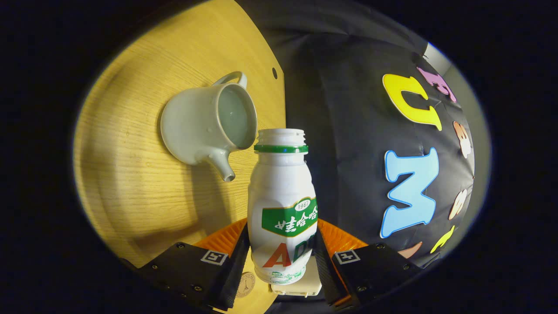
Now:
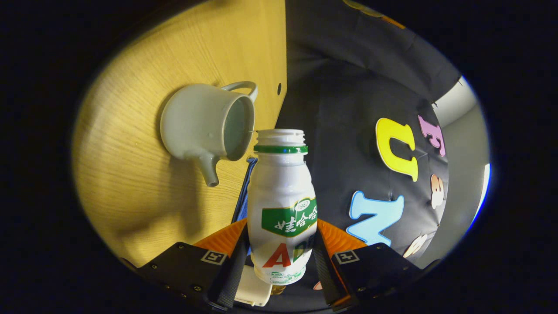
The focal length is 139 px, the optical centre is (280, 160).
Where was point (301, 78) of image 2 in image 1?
[291, 57]
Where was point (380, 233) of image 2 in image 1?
[422, 193]
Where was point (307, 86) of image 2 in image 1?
[301, 63]
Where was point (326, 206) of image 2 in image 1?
[360, 173]
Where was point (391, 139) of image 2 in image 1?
[403, 92]
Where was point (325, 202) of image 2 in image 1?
[358, 169]
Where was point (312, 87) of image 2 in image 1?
[305, 63]
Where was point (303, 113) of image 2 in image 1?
[308, 88]
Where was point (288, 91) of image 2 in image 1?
[285, 73]
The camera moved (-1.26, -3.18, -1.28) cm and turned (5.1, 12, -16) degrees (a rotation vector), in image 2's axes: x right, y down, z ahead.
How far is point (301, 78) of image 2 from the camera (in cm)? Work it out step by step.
Same point in image 1: (291, 57)
Lens distortion: too large to triangulate
Depth ≈ 55.2 cm
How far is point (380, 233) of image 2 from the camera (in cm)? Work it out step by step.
Same point in image 1: (422, 193)
Lens distortion: too large to triangulate
Depth ≈ 33.1 cm
